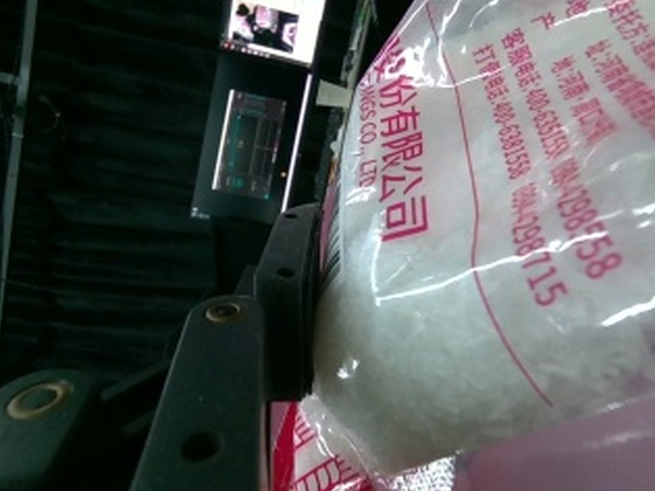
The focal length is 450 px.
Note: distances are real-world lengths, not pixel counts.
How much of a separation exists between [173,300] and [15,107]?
0.991m

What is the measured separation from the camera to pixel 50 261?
1.964m

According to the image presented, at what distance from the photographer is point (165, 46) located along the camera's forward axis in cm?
181.7

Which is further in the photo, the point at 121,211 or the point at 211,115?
the point at 121,211

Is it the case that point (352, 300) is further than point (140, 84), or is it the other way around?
point (140, 84)

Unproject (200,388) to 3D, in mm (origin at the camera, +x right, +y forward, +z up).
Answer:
(-17, 63, -20)

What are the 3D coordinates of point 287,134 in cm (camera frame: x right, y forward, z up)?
(-13.7, 159.7, 39.2)

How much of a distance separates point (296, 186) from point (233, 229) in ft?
0.914

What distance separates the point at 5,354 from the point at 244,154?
1.436m

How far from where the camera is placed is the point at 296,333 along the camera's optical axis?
0.088 meters

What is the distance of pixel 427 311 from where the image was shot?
0.078m

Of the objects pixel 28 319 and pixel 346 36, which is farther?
pixel 28 319

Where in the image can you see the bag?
(560, 234)

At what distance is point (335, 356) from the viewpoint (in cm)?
8.8

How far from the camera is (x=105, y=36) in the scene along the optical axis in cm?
181.6

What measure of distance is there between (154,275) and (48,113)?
774mm

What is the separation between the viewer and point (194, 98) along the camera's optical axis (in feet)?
6.070

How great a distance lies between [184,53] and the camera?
182.1 cm
